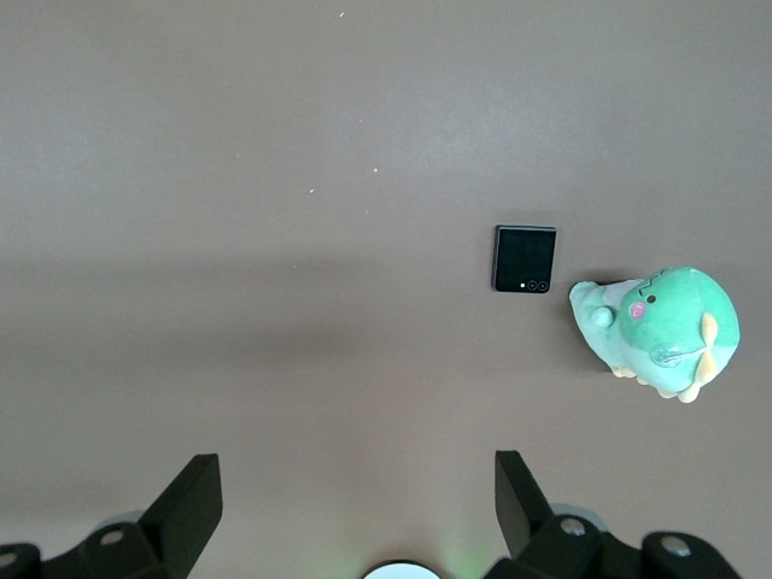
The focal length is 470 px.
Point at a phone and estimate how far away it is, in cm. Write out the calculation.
Position in the image: (525, 258)
Opposite edges: (522, 292), (525, 227)
Size in pixels = √((525 - 522)² + (292 - 227)²) = 65 px
True size ≈ 8.2 cm
Distance from the camera = focal length × true size / size in pixels = 470 × 8.2 / 65 = 59.3 cm
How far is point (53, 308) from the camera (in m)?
0.613
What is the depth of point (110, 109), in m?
0.556
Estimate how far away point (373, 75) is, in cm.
54.5
